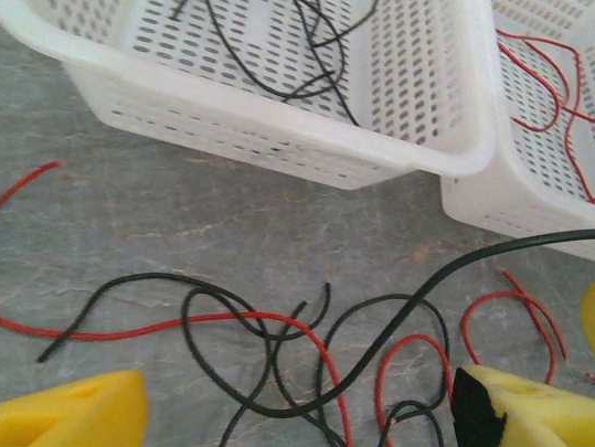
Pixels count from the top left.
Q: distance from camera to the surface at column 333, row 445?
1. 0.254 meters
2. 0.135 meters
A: 1.
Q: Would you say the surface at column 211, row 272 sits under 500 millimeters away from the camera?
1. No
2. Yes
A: 2.
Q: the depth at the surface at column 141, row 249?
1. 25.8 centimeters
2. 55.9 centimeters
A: 1.
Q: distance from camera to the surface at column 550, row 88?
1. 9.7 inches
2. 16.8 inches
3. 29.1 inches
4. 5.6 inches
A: 2.
